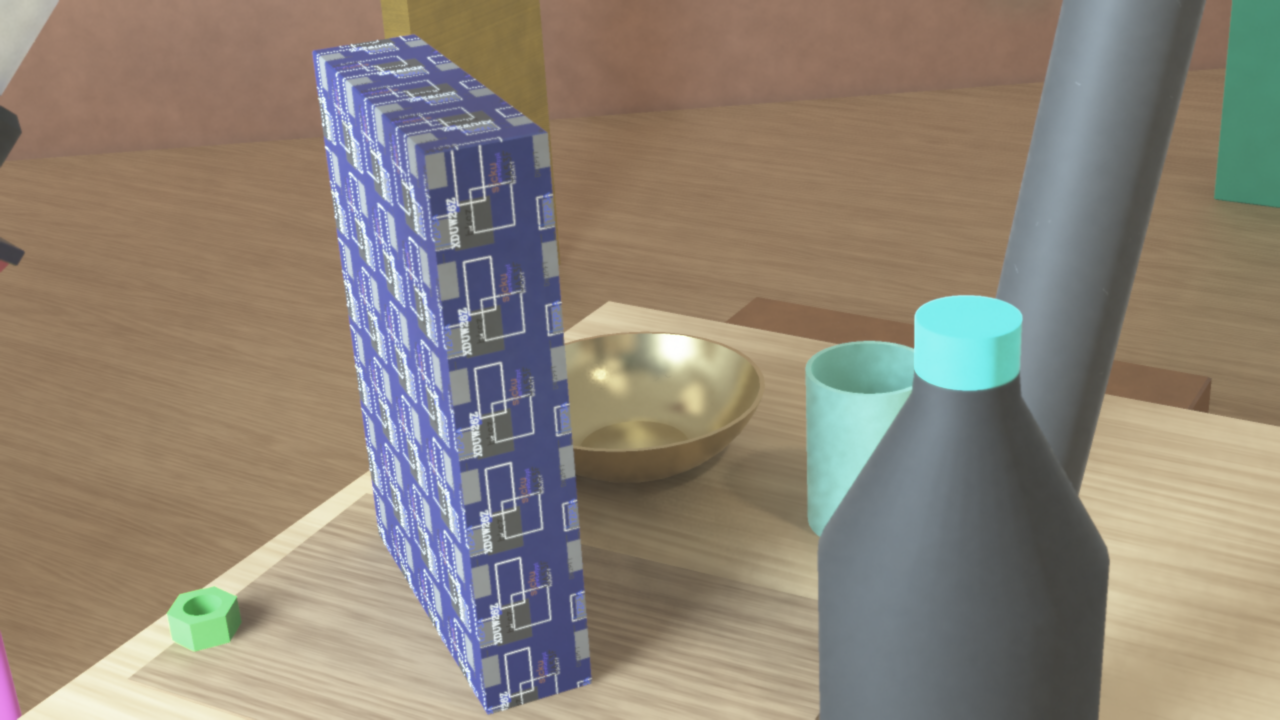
How wide must the gripper open to fit around the nut?
[1] 2.2 centimeters [2] 3.6 centimeters
=> 2
Straight-line distance, the box located at <460, 358> to the bowl located at <655, 403>?
[1] 37.2 centimeters [2] 20.1 centimeters [3] 69.0 centimeters
=> 1
From the camera's point of view, which is nearer: the box or the nut?
[1] the box [2] the nut
=> 1
please estimate depth for the bowl
[1] 22.4 centimeters [2] 65.9 centimeters [3] 113.1 centimeters [4] 38.4 centimeters
=> 3
